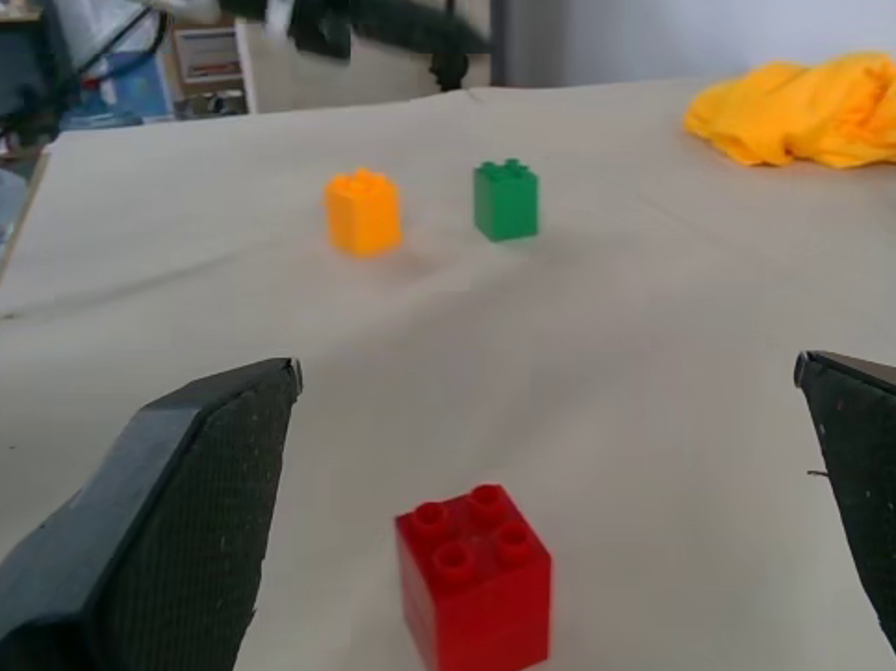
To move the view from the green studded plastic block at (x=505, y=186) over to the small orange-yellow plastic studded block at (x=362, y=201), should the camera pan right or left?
left

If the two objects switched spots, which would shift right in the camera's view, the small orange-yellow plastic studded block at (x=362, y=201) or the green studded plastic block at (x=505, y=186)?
the small orange-yellow plastic studded block

